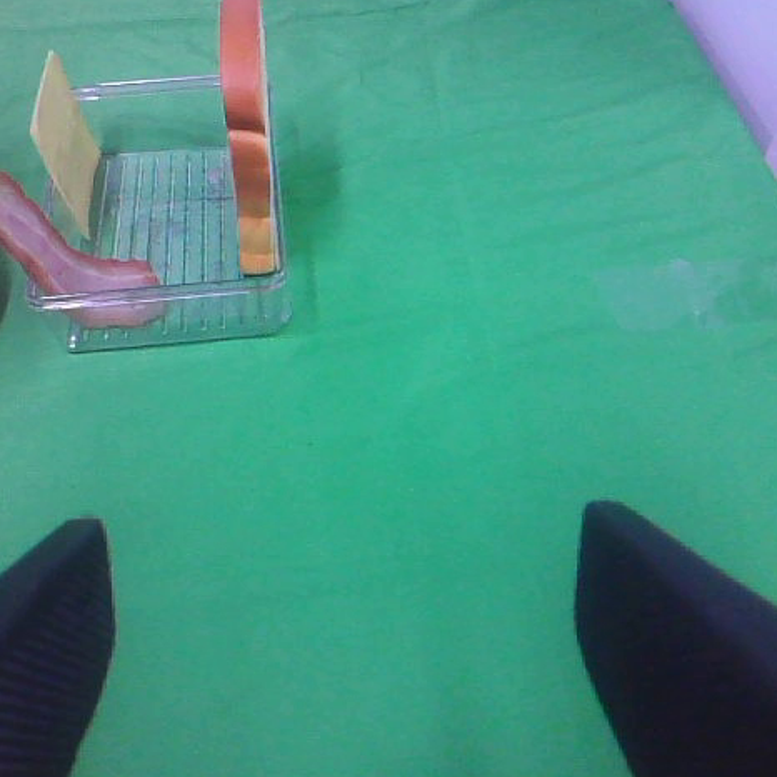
Prompt: How far past the fingertips, in the pointing direction, is the container located at (164, 207)?
Response: 16.9 inches.

Prompt: Estimate the left/right move needed to align the gripper with the container located at (164, 207).
Response: Left: 3.9 inches.

